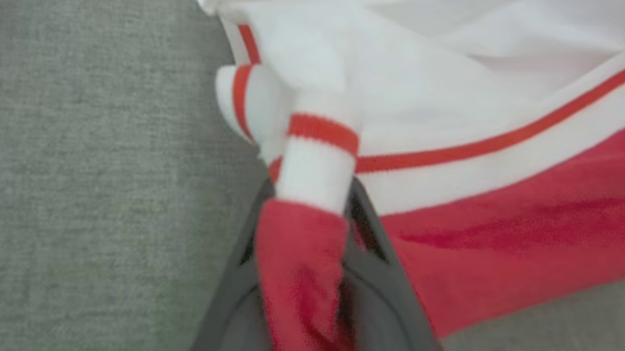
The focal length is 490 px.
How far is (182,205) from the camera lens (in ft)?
0.40

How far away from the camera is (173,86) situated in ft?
0.45

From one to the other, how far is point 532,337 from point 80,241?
0.390 feet

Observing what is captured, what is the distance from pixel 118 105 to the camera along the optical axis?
0.13 meters

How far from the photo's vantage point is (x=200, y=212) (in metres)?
0.12

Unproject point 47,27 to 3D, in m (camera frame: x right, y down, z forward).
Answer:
(-0.078, -0.043, 0.137)

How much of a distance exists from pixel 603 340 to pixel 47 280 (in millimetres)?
145

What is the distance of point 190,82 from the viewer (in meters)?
0.14

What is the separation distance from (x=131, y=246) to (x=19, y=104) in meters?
0.05

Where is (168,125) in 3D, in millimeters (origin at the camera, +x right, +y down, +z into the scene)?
(-39, -13, 131)

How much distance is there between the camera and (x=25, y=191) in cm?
11.5

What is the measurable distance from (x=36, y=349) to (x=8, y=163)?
0.04 m

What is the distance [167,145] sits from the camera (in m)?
0.13

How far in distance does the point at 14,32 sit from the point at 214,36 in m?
0.06

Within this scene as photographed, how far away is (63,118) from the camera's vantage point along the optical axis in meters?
0.12

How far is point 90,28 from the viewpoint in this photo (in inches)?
5.54

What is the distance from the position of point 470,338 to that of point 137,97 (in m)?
0.11

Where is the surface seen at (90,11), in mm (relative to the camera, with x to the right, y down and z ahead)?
(-68, -50, 144)
